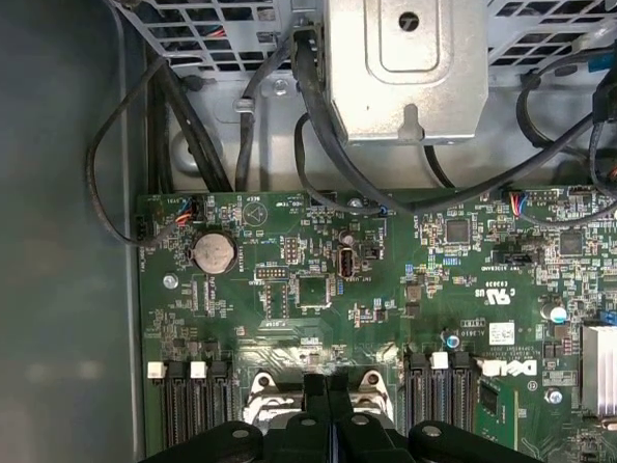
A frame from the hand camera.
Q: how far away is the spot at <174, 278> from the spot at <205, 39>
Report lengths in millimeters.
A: Straight line: 113 millimeters.
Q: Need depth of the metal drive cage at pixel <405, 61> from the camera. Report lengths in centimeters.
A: The camera is 12.5 centimeters from the metal drive cage at pixel <405, 61>.
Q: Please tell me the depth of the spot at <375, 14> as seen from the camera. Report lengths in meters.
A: 0.124 meters, roughly.
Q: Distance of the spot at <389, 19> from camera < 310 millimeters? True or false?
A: True.
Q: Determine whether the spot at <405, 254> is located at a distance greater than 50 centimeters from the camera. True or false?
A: False.
